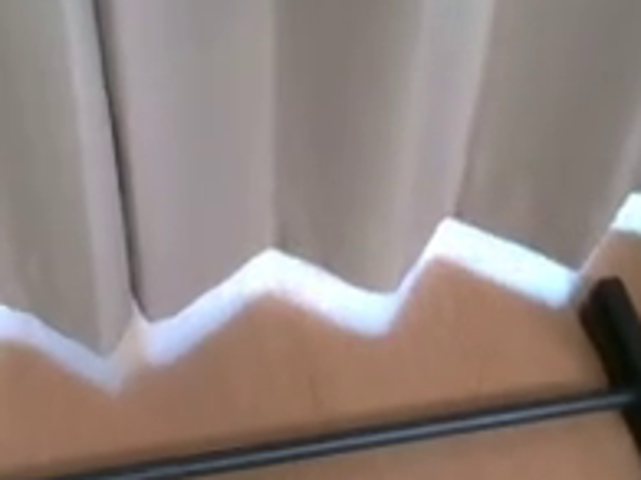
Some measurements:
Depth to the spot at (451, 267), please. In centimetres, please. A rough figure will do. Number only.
106

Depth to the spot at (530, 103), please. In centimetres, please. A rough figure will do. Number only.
93

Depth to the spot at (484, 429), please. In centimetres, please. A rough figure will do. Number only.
93

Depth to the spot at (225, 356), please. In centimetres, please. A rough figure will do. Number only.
98

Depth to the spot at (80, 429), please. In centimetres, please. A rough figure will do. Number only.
92

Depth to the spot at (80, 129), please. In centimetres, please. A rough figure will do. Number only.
74

